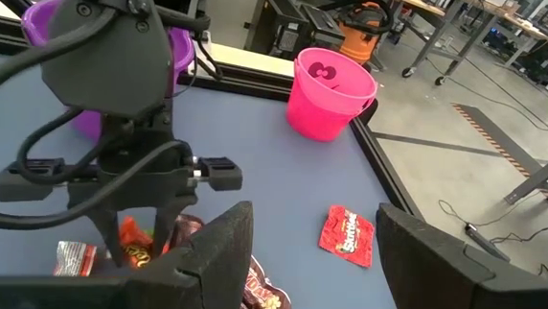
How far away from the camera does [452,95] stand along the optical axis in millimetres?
3607

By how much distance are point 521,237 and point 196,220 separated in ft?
8.129

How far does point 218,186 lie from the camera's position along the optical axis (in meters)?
0.282

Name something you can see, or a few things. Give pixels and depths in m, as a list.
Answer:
- pink basket [329,94]: 0.478 m

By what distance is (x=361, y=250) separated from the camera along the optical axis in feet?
1.343

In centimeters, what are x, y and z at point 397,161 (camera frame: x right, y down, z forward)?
(88.4, 5.2, 218.0)

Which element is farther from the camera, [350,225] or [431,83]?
[431,83]

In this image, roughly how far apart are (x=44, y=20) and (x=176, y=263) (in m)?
0.392

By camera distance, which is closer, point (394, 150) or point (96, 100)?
point (96, 100)

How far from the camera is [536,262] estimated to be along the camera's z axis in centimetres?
186.5

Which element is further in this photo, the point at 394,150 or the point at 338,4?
the point at 338,4

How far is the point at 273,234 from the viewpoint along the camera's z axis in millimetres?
390

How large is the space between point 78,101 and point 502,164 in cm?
336.0

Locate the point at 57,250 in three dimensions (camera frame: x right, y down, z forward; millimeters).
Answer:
(-196, 87, 286)

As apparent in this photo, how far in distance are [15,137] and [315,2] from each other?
349.2 cm

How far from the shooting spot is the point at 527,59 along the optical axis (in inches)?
208.78

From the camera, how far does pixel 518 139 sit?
330.2 cm

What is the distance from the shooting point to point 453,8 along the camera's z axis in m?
3.161
